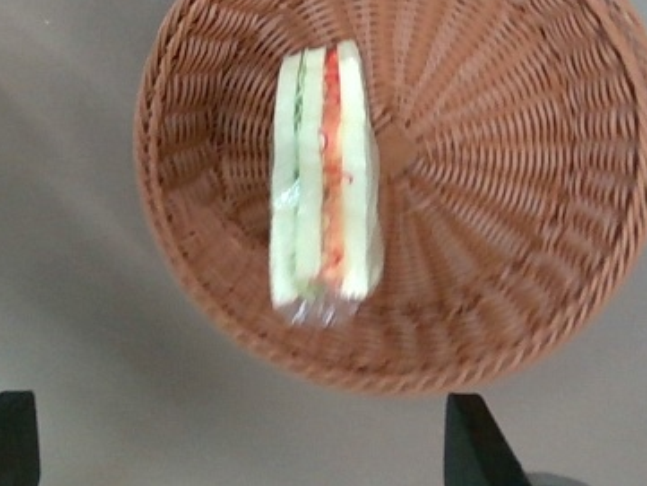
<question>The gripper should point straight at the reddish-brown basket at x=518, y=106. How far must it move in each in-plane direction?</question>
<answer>14.2 cm to the right; 5.4 cm up</answer>
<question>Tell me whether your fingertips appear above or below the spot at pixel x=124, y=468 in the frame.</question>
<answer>above</answer>
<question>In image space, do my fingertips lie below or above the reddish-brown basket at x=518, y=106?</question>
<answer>below</answer>
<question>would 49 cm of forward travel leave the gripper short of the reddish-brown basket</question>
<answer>no</answer>
